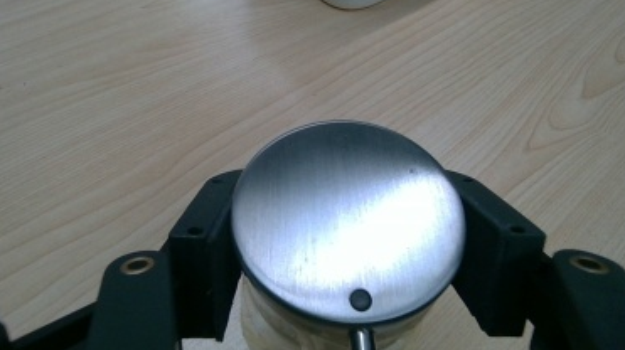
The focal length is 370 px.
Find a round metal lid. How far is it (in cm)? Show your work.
Location: (347, 211)
Edges: (233, 222), (464, 222)
Span in pixels = 464 - 233 = 231 px
Real span ≈ 4.8 cm
Distance from the camera = focal length · real span / span in pixels = 370 · 4.8 / 231 = 7.7 cm
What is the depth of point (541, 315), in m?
0.07
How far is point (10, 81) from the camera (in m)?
0.26
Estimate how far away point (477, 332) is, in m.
0.17
